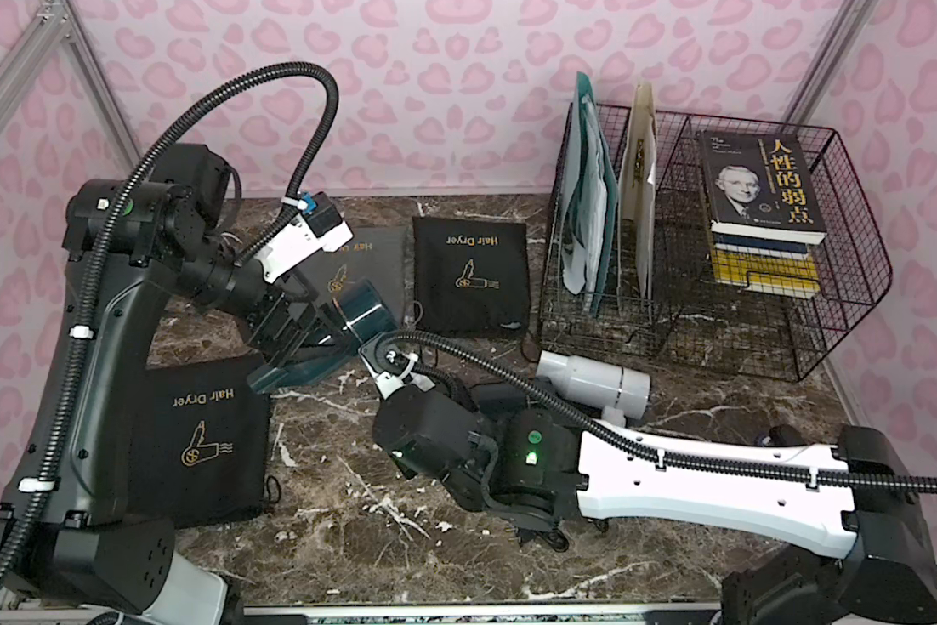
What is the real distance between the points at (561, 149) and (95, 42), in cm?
79.2
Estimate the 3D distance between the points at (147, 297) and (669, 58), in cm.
92.8
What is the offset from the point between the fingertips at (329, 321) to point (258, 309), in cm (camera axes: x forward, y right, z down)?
-8.6, -5.2, -2.2
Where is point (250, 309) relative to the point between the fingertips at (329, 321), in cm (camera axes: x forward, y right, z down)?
-8.7, -6.0, -2.2
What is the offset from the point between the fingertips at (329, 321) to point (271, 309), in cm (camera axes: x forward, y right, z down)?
-10.2, -3.7, -2.3
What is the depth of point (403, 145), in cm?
119.5
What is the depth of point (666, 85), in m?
1.10
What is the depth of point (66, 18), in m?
0.95
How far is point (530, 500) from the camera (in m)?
0.49
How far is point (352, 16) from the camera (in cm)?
100.0
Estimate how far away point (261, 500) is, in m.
0.86
